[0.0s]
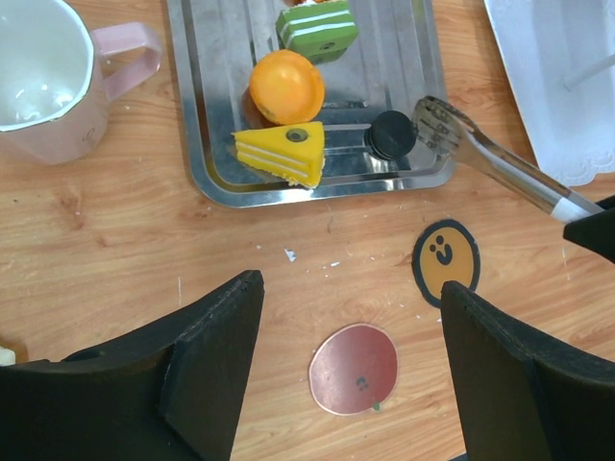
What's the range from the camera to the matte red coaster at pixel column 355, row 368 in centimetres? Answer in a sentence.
I'd estimate 37.3 cm.
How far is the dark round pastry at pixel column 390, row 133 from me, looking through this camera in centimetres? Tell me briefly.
Roughly 39.1 cm from the viewpoint.
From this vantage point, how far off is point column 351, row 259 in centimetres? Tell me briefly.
38.2 cm, roughly.
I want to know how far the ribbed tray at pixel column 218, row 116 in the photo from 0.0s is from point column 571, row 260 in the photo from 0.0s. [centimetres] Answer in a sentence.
I get 42.5 cm.
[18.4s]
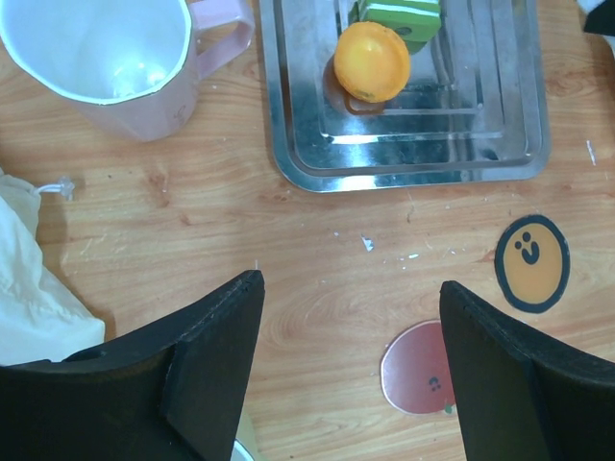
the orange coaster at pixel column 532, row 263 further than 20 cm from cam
Yes
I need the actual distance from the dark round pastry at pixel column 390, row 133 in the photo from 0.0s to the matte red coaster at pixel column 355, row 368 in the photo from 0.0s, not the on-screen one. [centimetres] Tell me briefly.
Best guess: 22.1 cm.
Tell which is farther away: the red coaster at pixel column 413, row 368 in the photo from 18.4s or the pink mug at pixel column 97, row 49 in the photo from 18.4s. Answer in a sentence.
The more distant is the red coaster.
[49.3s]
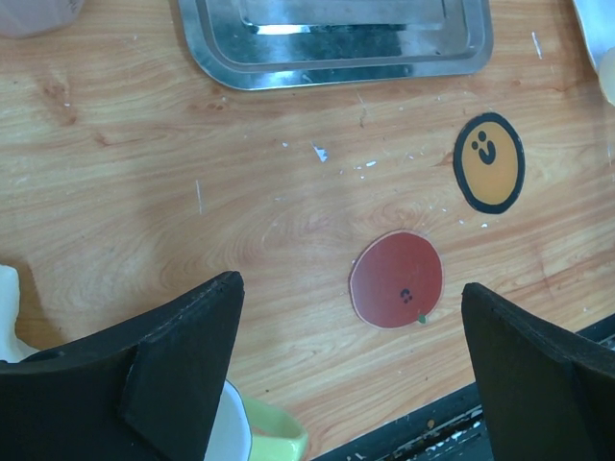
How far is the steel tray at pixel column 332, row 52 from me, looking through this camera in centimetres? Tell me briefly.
Roughly 31.4 cm.
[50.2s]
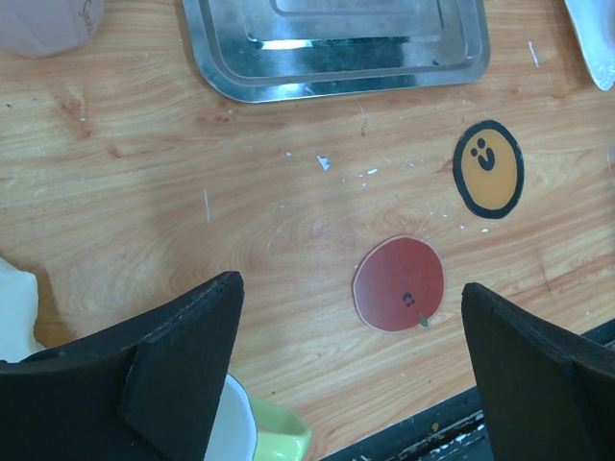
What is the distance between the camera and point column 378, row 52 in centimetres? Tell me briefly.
Somewhere near 33.9 cm.
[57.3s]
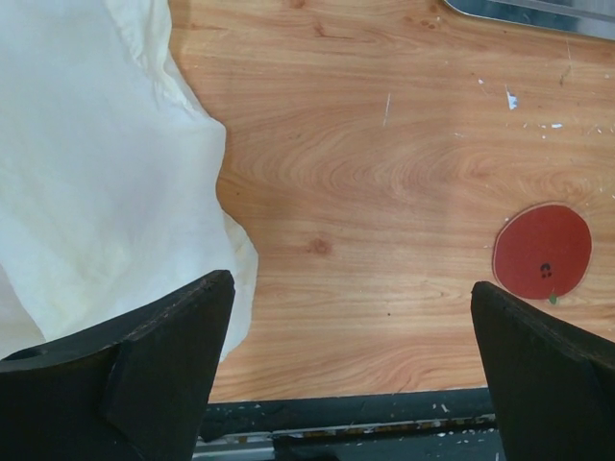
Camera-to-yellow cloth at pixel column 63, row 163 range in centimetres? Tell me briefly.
Looks like 23.3 cm.
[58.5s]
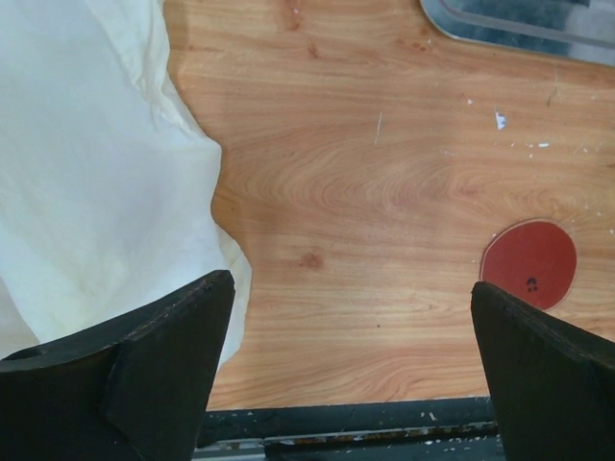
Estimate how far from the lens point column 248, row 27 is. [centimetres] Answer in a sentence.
It's about 26.9 cm away.
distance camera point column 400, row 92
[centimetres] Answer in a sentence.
It's about 28.4 cm away.
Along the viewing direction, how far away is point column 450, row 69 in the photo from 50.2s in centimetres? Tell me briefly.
Looks like 35.2 cm.
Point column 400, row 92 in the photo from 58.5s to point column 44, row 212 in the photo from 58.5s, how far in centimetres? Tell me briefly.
approx 22.7 cm
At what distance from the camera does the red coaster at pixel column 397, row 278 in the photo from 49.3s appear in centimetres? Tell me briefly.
Roughly 33.5 cm from the viewpoint.
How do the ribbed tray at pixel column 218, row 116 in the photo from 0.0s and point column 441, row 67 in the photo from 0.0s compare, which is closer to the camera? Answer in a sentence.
The ribbed tray at pixel column 218, row 116 in the photo from 0.0s is in front.
